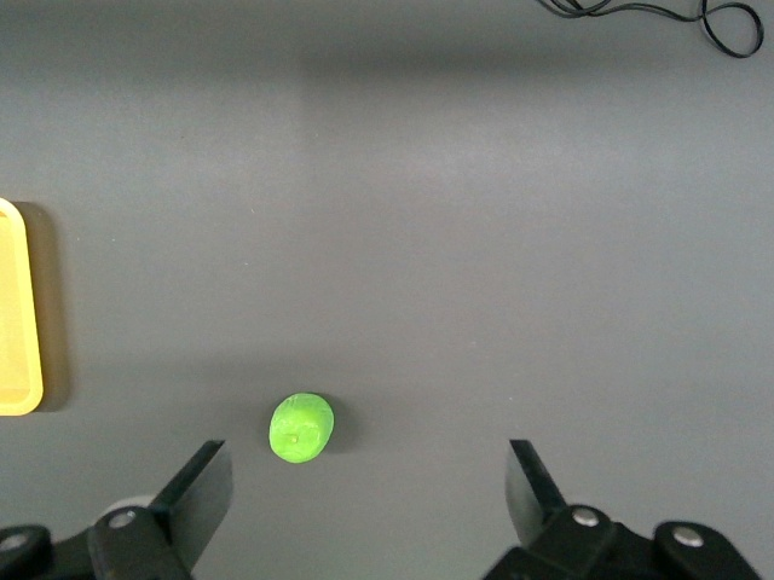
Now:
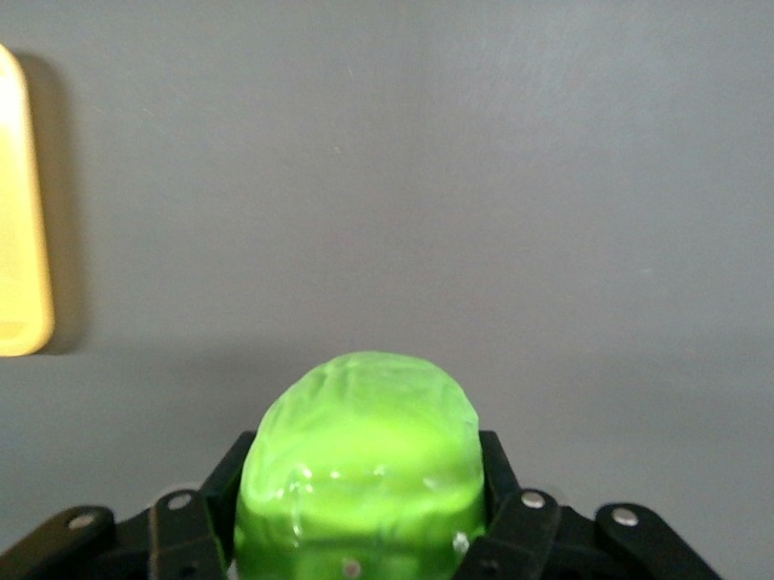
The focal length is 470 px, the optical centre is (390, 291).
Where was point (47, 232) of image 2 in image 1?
[41, 325]
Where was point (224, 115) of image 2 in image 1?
[164, 241]
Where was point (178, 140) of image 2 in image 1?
[133, 259]
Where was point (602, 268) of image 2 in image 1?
[441, 341]
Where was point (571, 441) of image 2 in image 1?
[430, 467]
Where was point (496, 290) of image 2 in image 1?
[365, 358]
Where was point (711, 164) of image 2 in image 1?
[512, 266]
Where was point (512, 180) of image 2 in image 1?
[370, 281]
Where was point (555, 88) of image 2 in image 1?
[396, 217]
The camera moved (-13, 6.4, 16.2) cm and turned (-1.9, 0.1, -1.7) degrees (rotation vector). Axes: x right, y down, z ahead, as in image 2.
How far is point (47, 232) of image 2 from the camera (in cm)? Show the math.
In image 1: (41, 325)
Lens distortion: small
Without the rotation = (41, 325) rotated by (1.9, -0.1, 1.7) degrees = (40, 299)
Parallax in y = 299 - 232 = 67 px
Pixels from centre = 299 - 291 = 8 px
Depth = (focal length * move down - pixels from centre * move ahead) / parallax = (470 * 6.4 - 8 * 16.2) / 67 = (3008 - 129.6) / 67 = 2878.4 / 67 = 43.0 cm
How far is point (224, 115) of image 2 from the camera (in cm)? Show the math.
In image 1: (164, 241)
Lens distortion: small
Without the rotation = (164, 241) rotated by (1.9, -0.1, 1.7) degrees = (164, 218)
Parallax in y = 218 - 115 = 103 px
Pixels from centre = 218 - 291 = -73 px
Depth = (focal length * move down - pixels from centre * move ahead) / parallax = (470 * 6.4 - (-73) * 16.2) / 103 = (3008 - (-1182.6)) / 103 = 4190.6 / 103 = 40.7 cm
